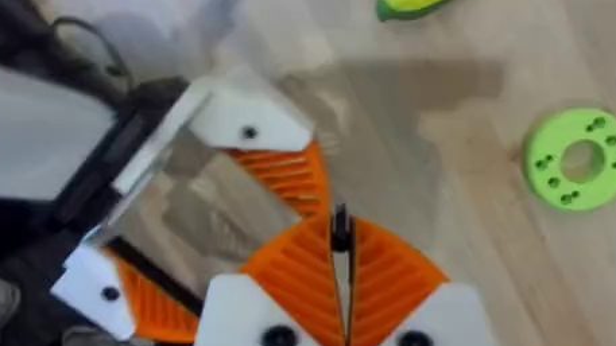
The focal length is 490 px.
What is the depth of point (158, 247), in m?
0.46
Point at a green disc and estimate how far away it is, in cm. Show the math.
Location: (587, 125)
Opposite edges: (578, 108), (578, 210)
Span in pixels = 210 - 108 = 102 px
Actual span ≈ 8.7 cm
Depth = focal length × actual span / span in pixels = 490 × 8.7 / 102 = 41.8 cm
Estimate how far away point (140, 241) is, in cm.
46.2
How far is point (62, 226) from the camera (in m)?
0.26
